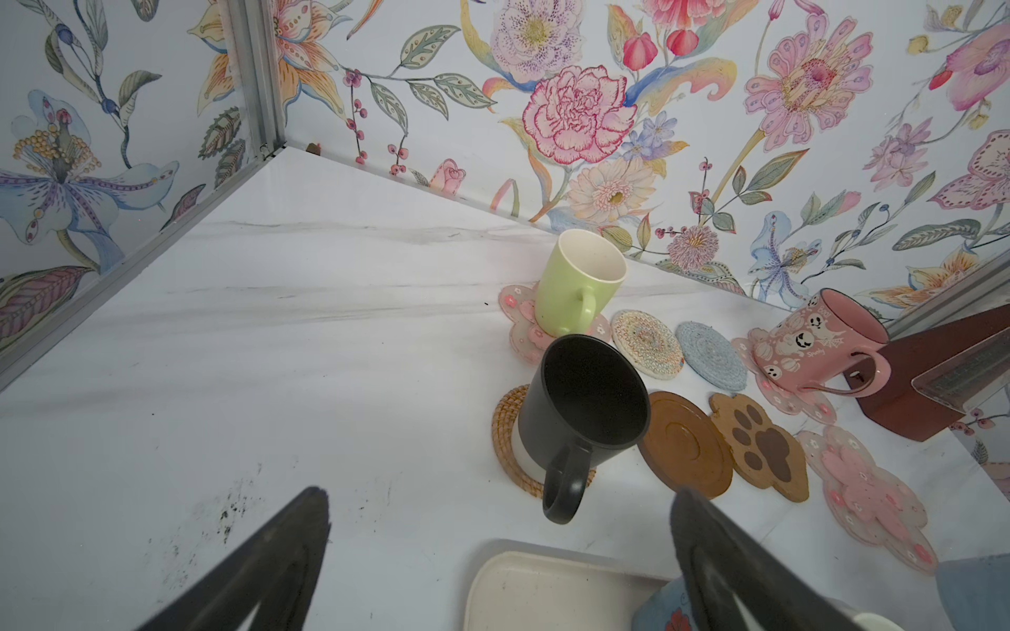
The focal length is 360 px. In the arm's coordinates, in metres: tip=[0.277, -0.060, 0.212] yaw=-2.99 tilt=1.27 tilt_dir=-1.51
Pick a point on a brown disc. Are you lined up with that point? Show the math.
Brown disc: at (685, 450)
Spot straight below the gripper: (408, 617)
Offset right in the picture ≈ 0.268 m
Offset up in the picture ≈ 0.135 m
Picture right, in the arm's axes = (cos(yaw), sin(yaw)) = (cos(-2.99), sin(-2.99)) = (-0.989, -0.151)
Picture up, in the arm's axes = (-sin(yaw), cos(yaw)) = (0.151, -0.989)
Move = offset right · picture right + offset up · picture up = 0.268 · (-0.989, -0.151) + 0.135 · (0.151, -0.989) = (-0.245, -0.174) m
Goal = tip + move = (0.277, -0.060) + (-0.245, -0.174) = (0.032, -0.234) m
Distance to move = √((-0.245)² + (-0.174)²) = 0.301 m
Lined up (within 0.02 m)? 0.301 ≥ 0.02, so no
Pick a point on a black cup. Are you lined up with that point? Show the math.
Black cup: at (563, 441)
Spot straight below the gripper: (408, 617)
Offset right in the picture ≈ 0.081 m
Offset up in the picture ≈ 0.082 m
Picture right, in the arm's axes = (cos(yaw), sin(yaw)) = (cos(-2.99), sin(-2.99)) = (-0.989, -0.151)
Picture up, in the arm's axes = (-sin(yaw), cos(yaw)) = (0.151, -0.989)
Move = offset right · picture right + offset up · picture up = 0.081 · (-0.989, -0.151) + 0.082 · (0.151, -0.989) = (-0.068, -0.093) m
Goal = tip + move = (0.277, -0.060) + (-0.068, -0.093) = (0.209, -0.153) m
Distance to move = √((-0.068)² + (-0.093)²) = 0.115 m
Lined up (within 0.02 m)? 0.115 ≥ 0.02, so no
